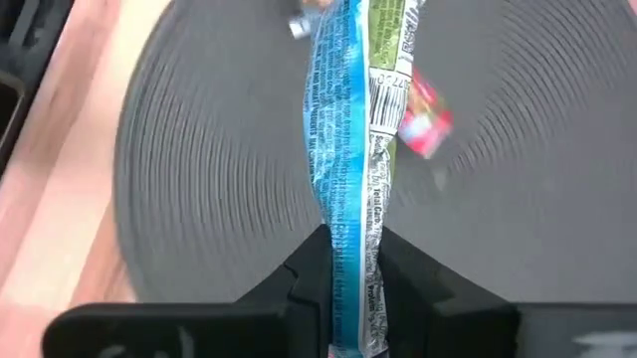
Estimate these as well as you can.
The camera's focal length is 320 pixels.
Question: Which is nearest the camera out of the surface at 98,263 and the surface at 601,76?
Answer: the surface at 98,263

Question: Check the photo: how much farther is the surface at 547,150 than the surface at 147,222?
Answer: 3.5 cm

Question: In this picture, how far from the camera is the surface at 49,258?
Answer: 18.0 cm

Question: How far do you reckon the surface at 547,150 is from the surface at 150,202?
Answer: 25.9 cm

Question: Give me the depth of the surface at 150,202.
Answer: 18.6 cm

